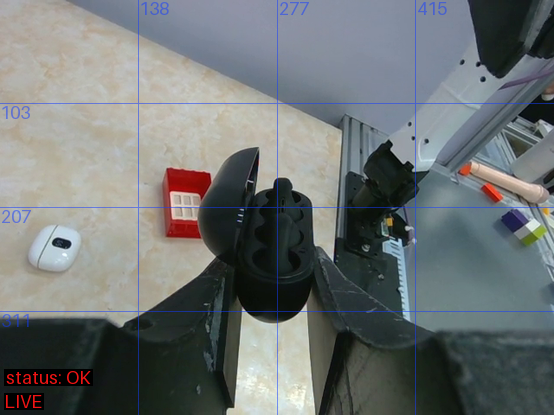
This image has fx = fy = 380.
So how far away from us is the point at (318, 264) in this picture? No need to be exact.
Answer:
12 centimeters
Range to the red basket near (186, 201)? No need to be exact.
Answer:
54 centimeters
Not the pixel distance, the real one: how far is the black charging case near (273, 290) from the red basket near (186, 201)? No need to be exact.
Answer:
45 centimeters
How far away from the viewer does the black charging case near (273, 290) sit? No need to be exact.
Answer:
11 centimeters
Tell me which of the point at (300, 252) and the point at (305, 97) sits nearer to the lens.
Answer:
the point at (300, 252)
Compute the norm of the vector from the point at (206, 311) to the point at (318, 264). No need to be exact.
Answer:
5 centimeters
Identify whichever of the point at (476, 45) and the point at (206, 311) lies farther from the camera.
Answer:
the point at (476, 45)
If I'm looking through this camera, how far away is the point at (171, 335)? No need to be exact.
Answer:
7 centimeters
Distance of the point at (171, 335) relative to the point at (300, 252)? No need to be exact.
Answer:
6 centimeters
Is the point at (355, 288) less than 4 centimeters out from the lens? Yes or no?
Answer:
no
